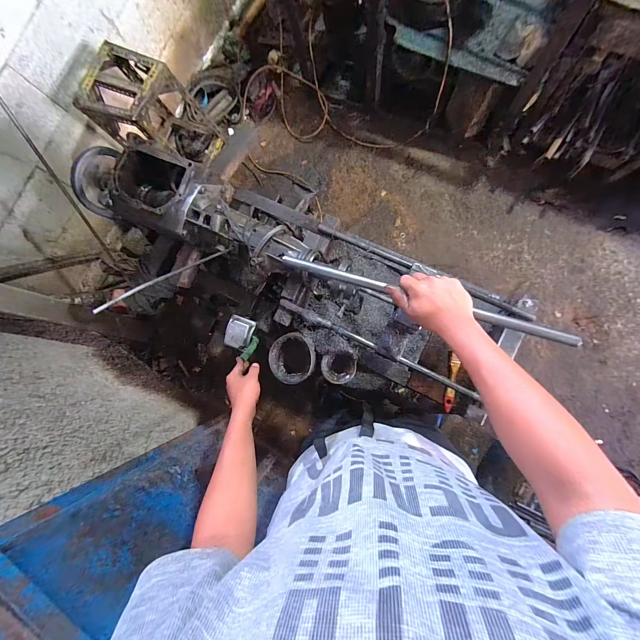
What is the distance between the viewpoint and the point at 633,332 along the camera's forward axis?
1209 millimetres

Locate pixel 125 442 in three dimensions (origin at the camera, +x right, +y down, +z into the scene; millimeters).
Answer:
(-640, 404, 948)

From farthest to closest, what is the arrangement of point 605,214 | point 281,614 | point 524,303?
point 605,214
point 524,303
point 281,614

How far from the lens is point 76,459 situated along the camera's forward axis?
79.3 cm

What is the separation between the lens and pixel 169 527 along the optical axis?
723 millimetres

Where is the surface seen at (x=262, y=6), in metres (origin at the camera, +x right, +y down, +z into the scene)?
(-0.315, -1.714, 1.575)

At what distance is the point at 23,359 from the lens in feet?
3.373

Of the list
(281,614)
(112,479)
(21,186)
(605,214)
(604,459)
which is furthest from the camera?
(605,214)

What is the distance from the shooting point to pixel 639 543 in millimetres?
230

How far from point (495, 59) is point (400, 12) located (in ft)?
1.313

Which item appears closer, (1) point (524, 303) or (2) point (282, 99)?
(1) point (524, 303)

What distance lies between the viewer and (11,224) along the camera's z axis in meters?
1.146

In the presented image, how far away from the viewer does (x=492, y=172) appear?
4.433 ft

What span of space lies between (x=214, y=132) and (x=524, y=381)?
1689 mm

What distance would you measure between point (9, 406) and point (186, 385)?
0.652 metres

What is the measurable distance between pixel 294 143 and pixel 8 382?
1.514m

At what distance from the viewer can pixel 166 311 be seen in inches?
58.64

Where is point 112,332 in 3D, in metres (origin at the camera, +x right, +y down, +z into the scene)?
(-0.990, 0.061, 1.377)

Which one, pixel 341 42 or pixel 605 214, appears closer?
pixel 605 214

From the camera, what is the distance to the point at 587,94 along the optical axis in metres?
1.059

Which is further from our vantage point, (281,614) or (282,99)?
(282,99)

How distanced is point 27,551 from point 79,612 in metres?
0.146

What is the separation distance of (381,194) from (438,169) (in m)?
0.313
